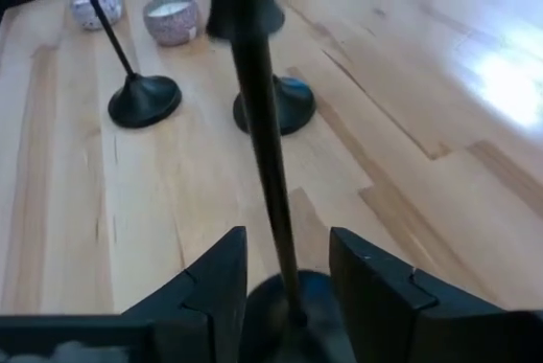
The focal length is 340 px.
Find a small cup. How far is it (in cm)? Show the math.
Location: (171, 15)
Edges: (145, 23), (196, 23)
Span in pixels = 196 - 145 = 51 px
Actual span ≈ 5.5 cm
Depth = focal length * actual span / span in pixels = 340 * 5.5 / 51 = 36.7 cm
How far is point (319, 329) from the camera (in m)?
0.17
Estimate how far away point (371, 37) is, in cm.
33.5
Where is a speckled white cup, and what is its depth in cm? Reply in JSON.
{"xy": [88, 17], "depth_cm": 42.7}
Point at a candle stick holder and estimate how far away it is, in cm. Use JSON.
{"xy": [145, 100], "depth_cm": 30.0}
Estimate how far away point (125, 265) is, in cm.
21.5
